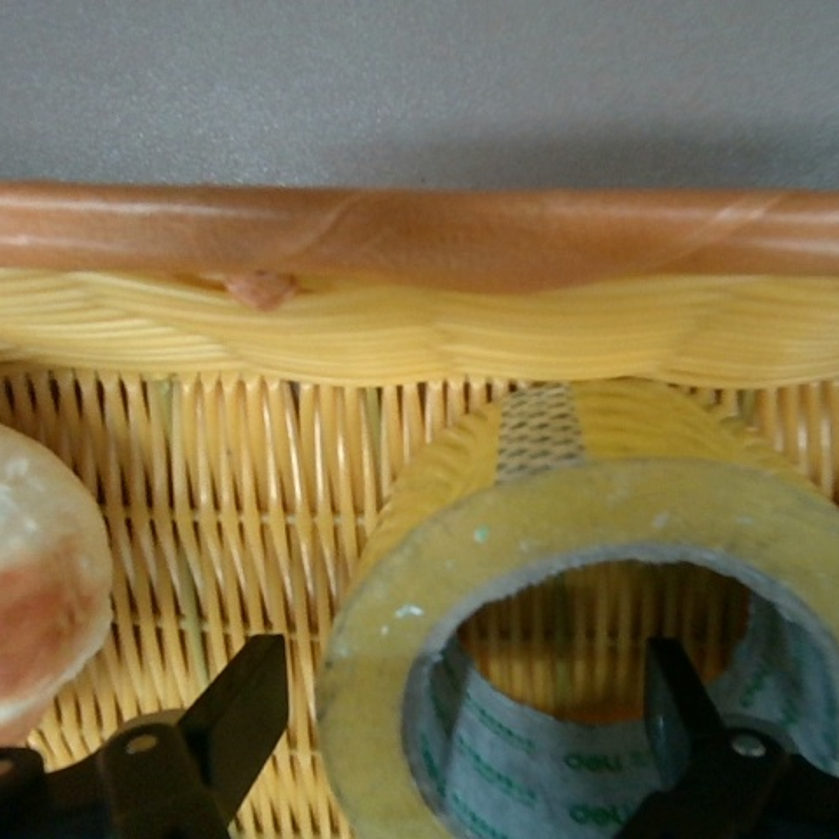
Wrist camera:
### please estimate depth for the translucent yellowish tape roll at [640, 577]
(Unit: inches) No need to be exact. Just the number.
7

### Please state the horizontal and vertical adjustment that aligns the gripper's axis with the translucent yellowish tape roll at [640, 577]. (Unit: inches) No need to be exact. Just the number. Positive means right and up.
[2, 1]

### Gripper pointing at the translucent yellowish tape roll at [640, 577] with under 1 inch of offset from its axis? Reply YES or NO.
NO

